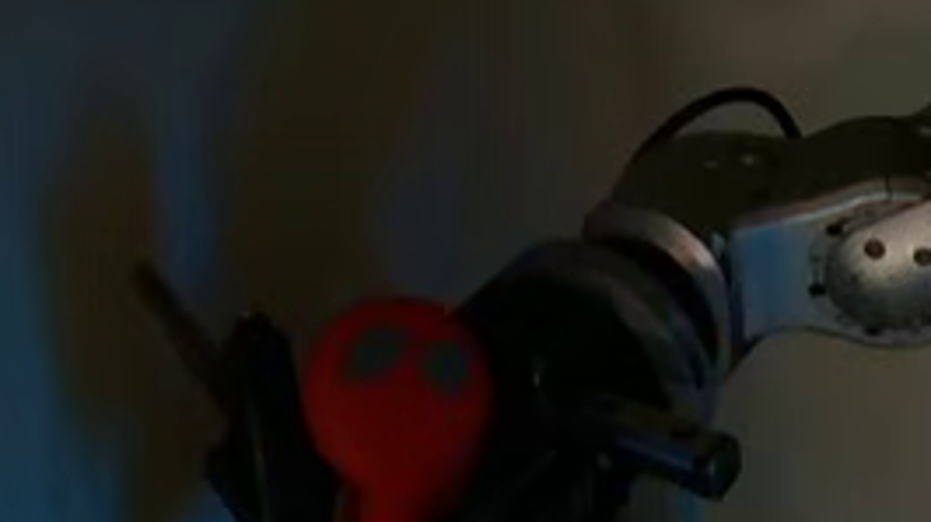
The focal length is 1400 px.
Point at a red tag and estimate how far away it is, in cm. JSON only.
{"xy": [397, 394], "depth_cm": 27.4}
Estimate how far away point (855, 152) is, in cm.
35.2
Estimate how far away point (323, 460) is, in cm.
27.5
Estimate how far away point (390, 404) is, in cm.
27.3
